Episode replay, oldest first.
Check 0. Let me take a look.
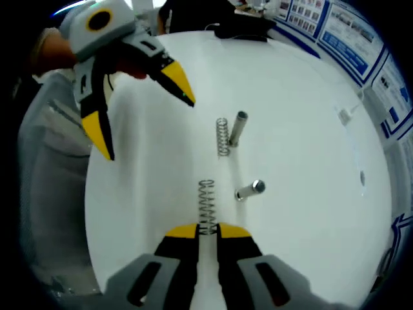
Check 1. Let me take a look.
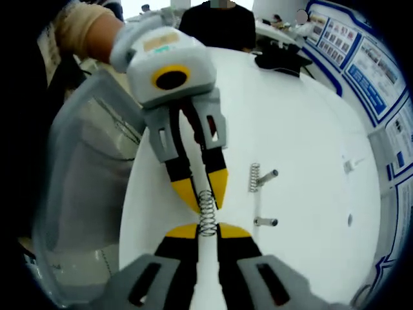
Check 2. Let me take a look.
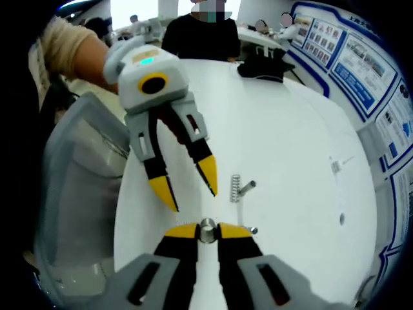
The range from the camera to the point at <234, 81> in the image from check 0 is twenty-four centimetres.
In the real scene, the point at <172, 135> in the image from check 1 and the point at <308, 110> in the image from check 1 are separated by forty-five centimetres, point to point.
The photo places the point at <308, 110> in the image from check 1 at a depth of thirty-four centimetres.
